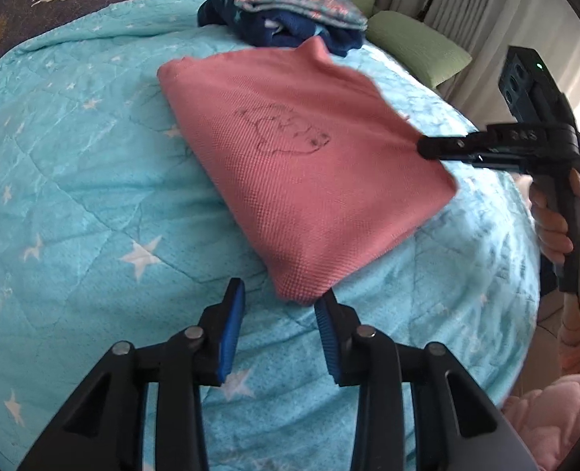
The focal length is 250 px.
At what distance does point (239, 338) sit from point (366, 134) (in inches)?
6.22

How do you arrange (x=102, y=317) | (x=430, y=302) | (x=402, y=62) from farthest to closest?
(x=402, y=62)
(x=430, y=302)
(x=102, y=317)

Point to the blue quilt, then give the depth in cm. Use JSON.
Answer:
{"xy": [70, 196], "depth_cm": 12.7}

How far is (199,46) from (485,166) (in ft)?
1.316

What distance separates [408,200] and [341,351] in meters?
0.111

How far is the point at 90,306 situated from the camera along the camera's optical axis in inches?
3.95

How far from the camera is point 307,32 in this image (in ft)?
0.912

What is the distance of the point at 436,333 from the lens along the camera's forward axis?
0.134 metres

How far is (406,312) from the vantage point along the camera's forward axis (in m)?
0.138

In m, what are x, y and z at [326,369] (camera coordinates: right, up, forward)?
(0.019, -0.069, 0.113)

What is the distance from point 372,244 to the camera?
12.5 centimetres

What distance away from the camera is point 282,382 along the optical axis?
4.16 inches

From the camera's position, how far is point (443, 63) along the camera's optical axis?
0.655 m

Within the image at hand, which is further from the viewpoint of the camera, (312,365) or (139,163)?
(139,163)

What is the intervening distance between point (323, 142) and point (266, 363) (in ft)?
0.435

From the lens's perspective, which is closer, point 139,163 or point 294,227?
point 294,227

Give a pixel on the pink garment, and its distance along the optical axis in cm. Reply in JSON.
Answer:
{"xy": [297, 164], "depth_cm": 13.4}

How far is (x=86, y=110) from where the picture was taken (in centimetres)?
17.4

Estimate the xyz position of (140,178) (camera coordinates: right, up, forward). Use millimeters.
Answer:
(-104, 40, 146)
